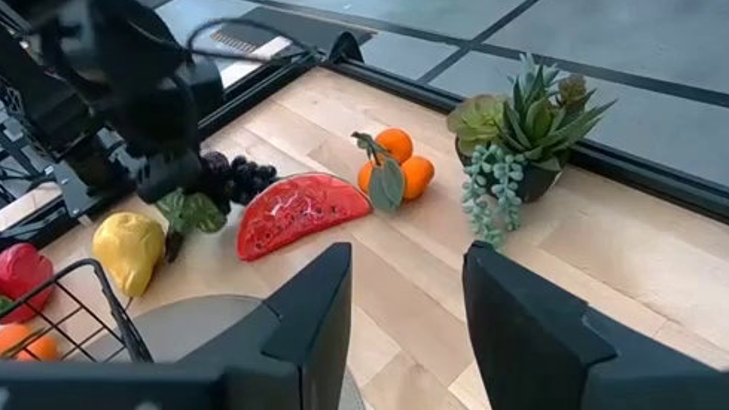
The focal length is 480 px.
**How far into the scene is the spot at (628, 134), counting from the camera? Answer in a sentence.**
From the viewpoint of this photo, the spot at (628, 134) is 167.1 cm away.

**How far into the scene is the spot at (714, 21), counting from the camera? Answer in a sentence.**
From the viewpoint of this photo, the spot at (714, 21) is 197.9 cm away.

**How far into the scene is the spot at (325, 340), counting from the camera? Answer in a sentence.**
From the viewpoint of this photo, the spot at (325, 340) is 7.7 cm away.

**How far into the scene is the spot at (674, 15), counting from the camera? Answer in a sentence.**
From the viewpoint of this photo, the spot at (674, 15) is 210.3 cm away.

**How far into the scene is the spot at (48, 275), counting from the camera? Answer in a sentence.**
From the viewpoint of this photo, the spot at (48, 275) is 59.3 cm away.

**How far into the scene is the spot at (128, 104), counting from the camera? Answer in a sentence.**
From the viewpoint of this photo, the spot at (128, 104) is 41.3 cm away.

